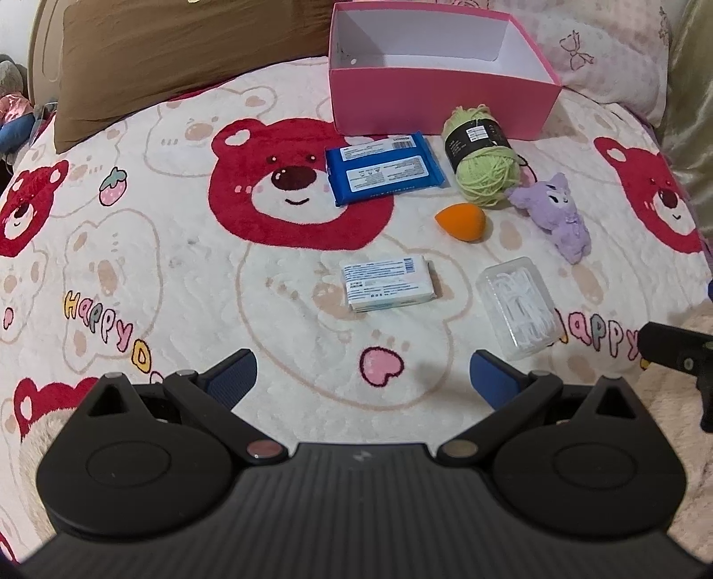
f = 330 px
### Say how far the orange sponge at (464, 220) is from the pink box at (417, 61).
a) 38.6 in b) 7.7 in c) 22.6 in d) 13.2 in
d

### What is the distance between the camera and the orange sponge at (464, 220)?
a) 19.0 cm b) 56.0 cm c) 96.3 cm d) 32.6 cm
d

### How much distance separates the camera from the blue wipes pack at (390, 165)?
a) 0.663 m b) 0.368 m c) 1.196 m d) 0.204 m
b

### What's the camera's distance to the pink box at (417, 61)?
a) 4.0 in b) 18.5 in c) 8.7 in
b

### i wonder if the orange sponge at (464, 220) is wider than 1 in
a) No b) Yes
b

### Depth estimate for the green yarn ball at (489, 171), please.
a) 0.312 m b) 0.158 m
a

